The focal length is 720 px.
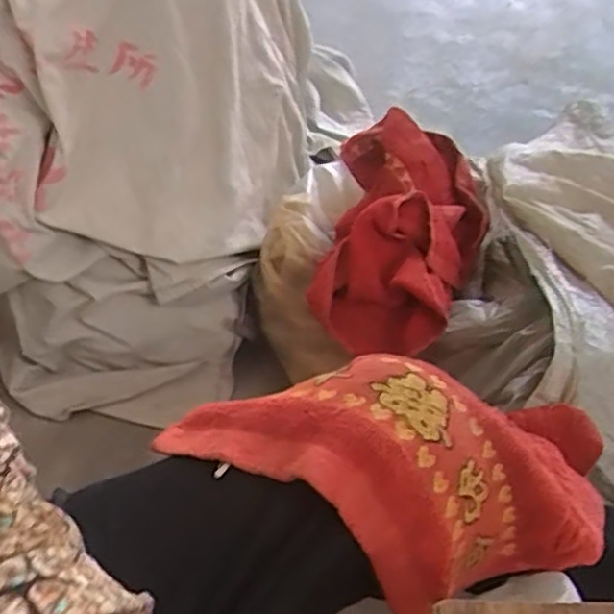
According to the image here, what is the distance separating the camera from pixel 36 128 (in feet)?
2.217

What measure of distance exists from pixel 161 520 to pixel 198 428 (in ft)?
0.193

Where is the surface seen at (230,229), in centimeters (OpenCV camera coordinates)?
(-8.4, -8.5, 78.4)

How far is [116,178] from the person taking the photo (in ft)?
2.336

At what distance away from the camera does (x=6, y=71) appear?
658 millimetres

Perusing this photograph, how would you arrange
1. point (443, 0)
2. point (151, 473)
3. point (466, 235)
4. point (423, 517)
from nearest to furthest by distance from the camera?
point (423, 517) < point (151, 473) < point (466, 235) < point (443, 0)

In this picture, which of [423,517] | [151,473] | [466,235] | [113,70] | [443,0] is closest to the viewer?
[423,517]

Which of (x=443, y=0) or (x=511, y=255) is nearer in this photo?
(x=511, y=255)

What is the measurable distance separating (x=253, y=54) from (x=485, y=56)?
99.5 cm

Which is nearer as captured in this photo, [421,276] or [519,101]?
[421,276]

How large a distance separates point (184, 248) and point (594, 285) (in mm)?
411

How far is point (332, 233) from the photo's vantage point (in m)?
0.768

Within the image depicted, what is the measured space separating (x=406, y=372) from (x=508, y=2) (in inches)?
69.15

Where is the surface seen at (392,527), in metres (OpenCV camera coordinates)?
(0.046, 0.118, 0.384)

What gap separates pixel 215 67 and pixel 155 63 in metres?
0.073

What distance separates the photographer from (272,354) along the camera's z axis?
0.815 meters

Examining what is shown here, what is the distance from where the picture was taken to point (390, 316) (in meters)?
0.711

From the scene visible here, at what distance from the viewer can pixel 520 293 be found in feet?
2.338

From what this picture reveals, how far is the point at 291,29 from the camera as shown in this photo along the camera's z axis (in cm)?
91.8

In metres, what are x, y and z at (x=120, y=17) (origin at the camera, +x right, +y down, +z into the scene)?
(-0.179, -0.278, 0.686)

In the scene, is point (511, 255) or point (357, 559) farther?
point (511, 255)

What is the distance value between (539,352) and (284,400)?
31.3 cm

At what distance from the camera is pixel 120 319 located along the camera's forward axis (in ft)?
2.573
